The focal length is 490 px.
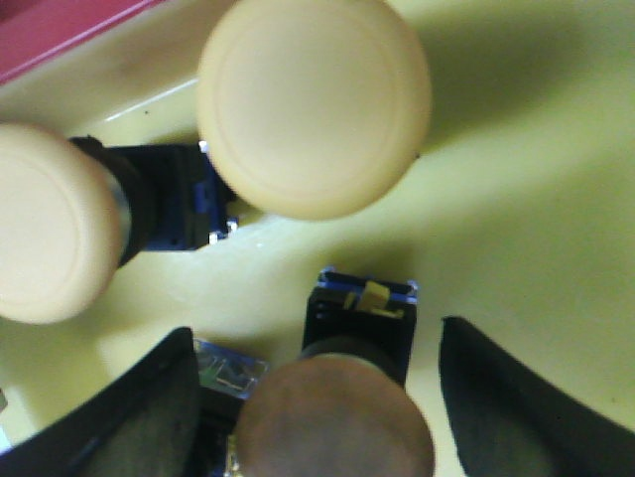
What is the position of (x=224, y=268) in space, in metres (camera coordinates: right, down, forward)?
(-0.031, 0.014, 0.170)

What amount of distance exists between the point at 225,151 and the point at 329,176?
0.018 metres

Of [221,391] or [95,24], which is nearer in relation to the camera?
[95,24]

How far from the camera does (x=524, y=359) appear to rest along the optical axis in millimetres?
156

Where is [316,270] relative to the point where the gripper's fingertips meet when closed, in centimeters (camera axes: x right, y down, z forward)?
(-0.2, -1.7, 4.7)

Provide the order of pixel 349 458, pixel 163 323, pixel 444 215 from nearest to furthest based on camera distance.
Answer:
pixel 349 458 < pixel 444 215 < pixel 163 323

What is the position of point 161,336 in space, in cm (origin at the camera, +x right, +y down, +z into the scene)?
(-5.6, 4.0, 18.0)

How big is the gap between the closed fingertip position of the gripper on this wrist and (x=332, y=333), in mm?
13

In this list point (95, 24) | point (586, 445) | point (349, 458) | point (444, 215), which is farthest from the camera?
point (444, 215)

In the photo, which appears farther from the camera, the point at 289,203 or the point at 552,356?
the point at 552,356

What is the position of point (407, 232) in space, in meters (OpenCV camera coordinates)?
(0.030, 0.002, 0.156)

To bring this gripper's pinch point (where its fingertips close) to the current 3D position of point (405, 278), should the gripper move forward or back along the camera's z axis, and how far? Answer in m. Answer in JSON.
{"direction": "forward", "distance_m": 0.042}

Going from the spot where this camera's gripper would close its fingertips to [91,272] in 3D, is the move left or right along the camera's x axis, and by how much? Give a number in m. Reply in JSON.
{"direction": "left", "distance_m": 0.044}

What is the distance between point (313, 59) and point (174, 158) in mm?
60

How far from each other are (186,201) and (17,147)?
44mm

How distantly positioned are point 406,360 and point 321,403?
0.045m

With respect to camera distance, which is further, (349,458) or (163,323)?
(163,323)

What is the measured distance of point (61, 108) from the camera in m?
0.156

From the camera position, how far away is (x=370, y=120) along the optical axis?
0.076m

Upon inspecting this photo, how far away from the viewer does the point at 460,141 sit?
0.148m

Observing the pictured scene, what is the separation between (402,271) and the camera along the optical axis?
0.520ft

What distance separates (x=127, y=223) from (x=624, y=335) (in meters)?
0.145

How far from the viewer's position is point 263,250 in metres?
0.166

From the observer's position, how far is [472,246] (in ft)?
0.502

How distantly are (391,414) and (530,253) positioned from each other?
8.5cm

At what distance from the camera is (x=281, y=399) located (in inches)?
3.60

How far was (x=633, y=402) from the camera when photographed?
15.3 centimetres
